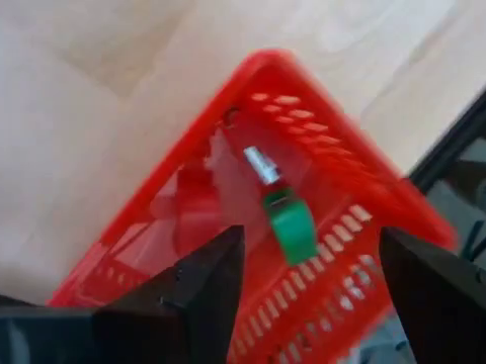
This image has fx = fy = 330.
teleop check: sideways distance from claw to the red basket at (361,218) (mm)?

right 32 mm

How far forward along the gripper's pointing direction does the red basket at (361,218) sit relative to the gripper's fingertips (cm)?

5.9 cm

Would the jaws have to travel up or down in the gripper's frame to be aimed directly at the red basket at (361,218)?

down

